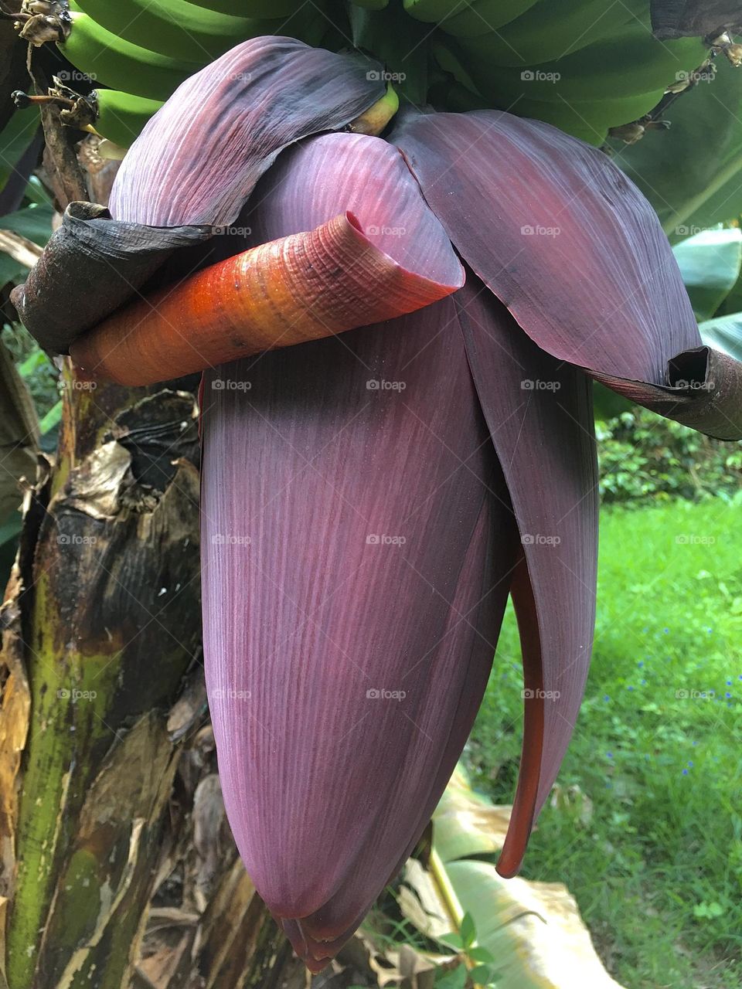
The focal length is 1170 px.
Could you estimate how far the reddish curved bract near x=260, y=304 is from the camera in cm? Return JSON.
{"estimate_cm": 44.1}
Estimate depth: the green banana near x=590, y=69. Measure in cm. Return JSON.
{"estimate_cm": 57.6}
